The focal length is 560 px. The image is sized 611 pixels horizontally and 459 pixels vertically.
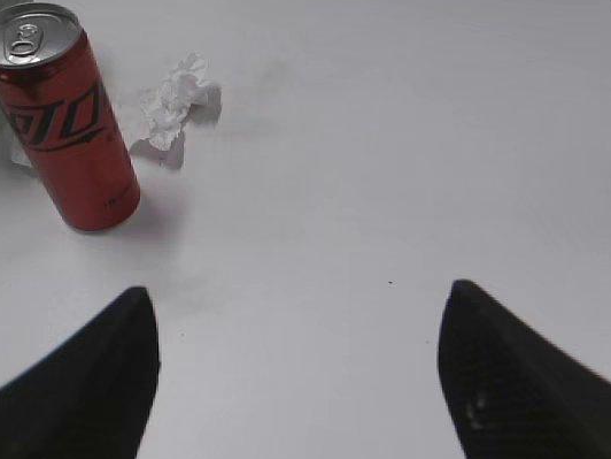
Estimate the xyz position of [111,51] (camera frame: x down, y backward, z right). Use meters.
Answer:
(-0.160, -0.506, -0.174)

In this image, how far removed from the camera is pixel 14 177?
41.7cm

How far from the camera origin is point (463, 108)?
0.46 meters

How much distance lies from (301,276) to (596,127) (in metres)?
0.27

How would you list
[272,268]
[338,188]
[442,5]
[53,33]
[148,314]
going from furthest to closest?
[442,5] > [338,188] > [272,268] > [53,33] > [148,314]

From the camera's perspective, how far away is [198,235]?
386 mm

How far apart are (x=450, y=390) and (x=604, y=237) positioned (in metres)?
0.32

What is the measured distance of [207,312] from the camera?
1.151ft

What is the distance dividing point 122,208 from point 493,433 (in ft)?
1.08

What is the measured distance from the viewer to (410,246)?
1.248 ft

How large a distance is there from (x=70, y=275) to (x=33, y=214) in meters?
0.06

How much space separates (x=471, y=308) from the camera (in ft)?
0.34

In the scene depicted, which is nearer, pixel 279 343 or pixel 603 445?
pixel 603 445

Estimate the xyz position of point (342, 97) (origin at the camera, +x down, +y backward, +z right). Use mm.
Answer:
(-111, -471, 31)

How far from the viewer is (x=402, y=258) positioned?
37.5cm

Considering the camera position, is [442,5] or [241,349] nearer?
[241,349]

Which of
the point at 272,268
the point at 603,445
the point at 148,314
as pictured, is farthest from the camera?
the point at 272,268

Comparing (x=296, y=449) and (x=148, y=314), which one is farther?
(x=296, y=449)

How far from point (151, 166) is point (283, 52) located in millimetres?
169

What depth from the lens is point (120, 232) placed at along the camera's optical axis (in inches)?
15.23

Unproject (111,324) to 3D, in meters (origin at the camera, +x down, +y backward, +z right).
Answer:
(0.017, -0.100, -0.034)

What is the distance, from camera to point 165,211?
399mm

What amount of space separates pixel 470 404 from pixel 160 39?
0.49 meters
